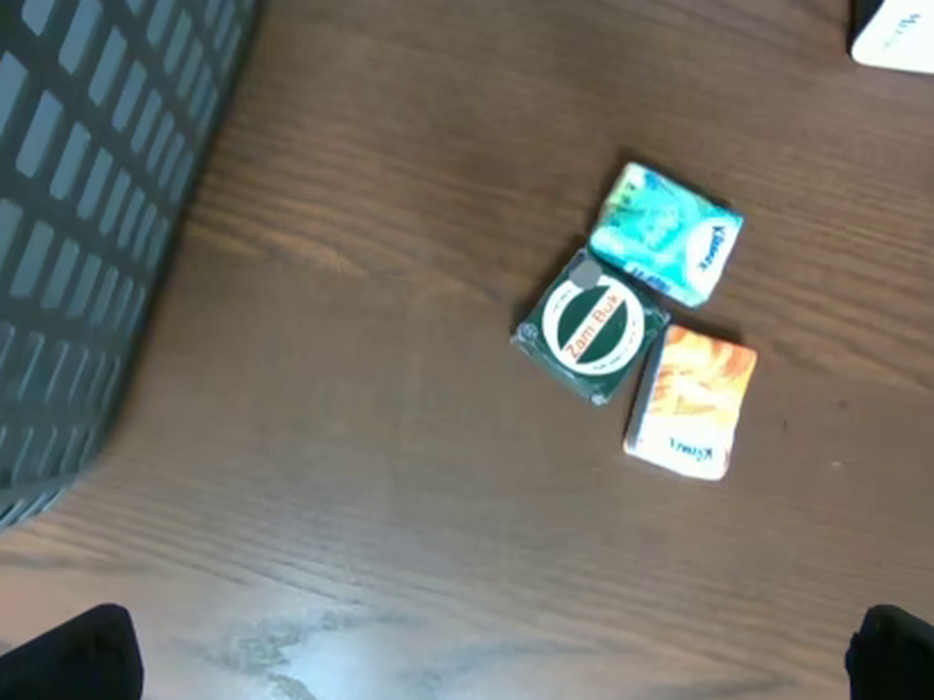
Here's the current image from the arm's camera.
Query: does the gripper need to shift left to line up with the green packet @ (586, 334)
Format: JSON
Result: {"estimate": false}
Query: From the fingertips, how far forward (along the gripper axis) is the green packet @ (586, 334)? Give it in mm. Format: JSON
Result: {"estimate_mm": 303}
